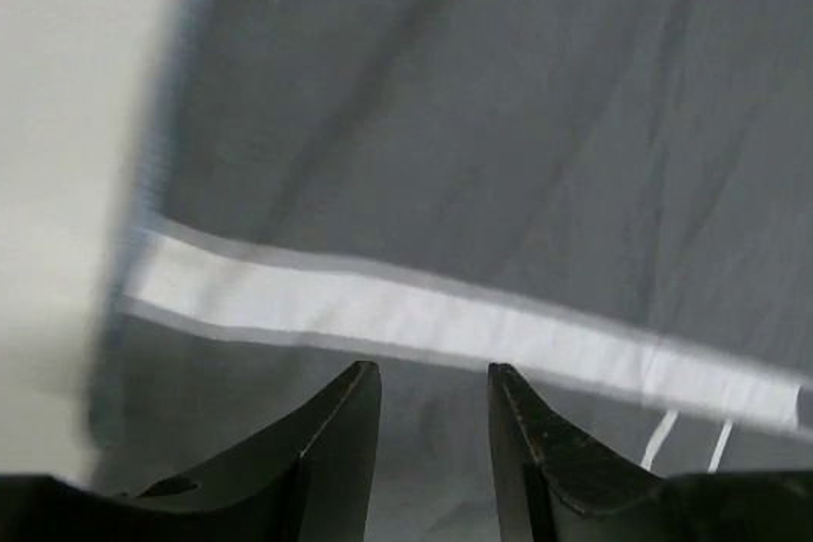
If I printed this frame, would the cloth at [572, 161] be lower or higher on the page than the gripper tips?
higher
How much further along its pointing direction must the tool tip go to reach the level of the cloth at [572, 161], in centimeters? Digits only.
13.2
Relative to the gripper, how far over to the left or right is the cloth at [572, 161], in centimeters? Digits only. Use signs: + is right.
5.8
